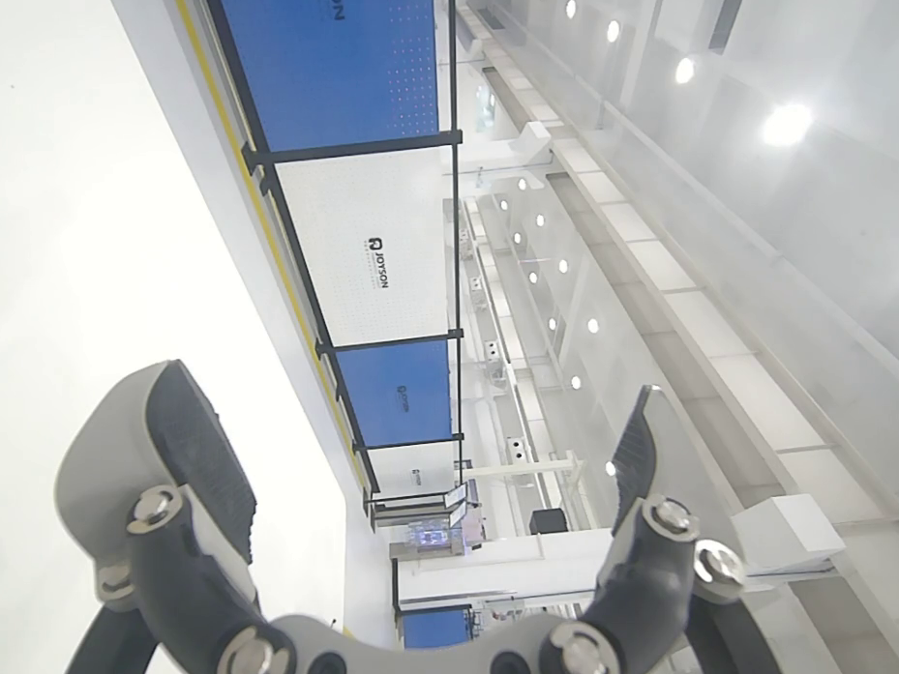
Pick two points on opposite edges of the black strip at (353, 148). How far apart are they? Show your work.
Physical size ≈ 109.0 cm
Edge pixels: (254, 160), (462, 136)
Size in the image = √((462 − 254)² + (160 − 136)²) = 209 px
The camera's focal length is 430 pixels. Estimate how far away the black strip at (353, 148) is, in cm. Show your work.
Distance from the camera = focal length × physical size / size in the image = 430 × 109.0 / 209 = 224.3 cm
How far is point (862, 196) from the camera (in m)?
3.360
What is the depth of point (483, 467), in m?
5.798
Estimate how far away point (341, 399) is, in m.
3.472
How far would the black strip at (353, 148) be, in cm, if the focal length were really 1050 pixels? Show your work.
Distance from the camera = focal length × physical size / size in the image = 1050 × 109.0 / 209 = 547.6 cm
